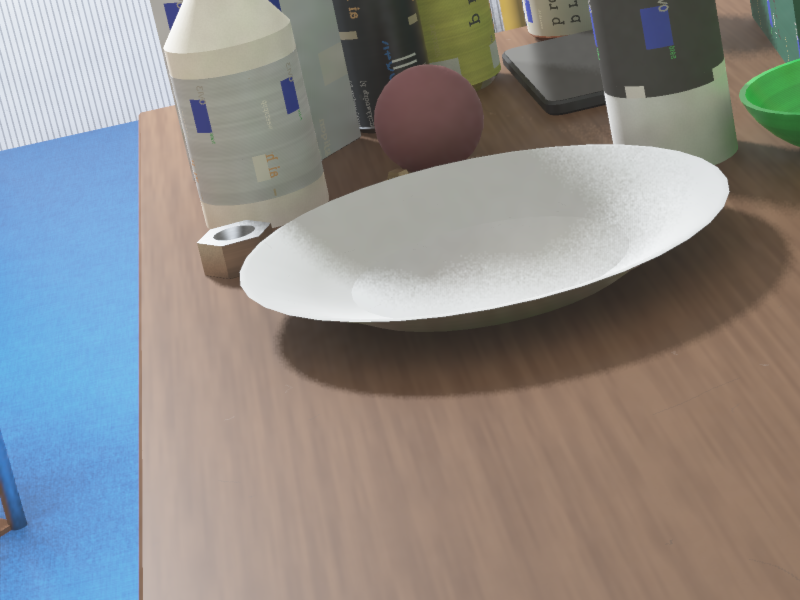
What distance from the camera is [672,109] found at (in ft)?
3.501

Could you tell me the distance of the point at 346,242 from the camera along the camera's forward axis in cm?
104.4

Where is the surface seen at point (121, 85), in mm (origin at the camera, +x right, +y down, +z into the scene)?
(-513, -395, 4116)

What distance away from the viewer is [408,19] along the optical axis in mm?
1245

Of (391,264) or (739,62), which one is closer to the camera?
(391,264)

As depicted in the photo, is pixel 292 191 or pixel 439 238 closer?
pixel 439 238

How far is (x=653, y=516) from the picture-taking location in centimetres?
73.5

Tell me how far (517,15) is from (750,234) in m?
1.846

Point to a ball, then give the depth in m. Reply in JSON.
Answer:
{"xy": [428, 118], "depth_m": 1.128}

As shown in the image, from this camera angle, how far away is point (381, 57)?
124.3 cm

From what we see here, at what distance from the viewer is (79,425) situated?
2706mm

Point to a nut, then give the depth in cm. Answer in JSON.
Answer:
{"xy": [230, 247], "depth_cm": 106.1}

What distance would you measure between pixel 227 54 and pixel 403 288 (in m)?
0.182

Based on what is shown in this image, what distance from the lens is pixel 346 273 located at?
101.8 centimetres

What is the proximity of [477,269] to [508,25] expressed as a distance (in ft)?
6.033

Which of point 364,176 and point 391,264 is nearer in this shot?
point 391,264

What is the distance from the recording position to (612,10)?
1059mm

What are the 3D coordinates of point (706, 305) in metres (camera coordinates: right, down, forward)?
(0.124, 0.002, 0.906)

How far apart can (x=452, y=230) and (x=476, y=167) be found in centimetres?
4.6
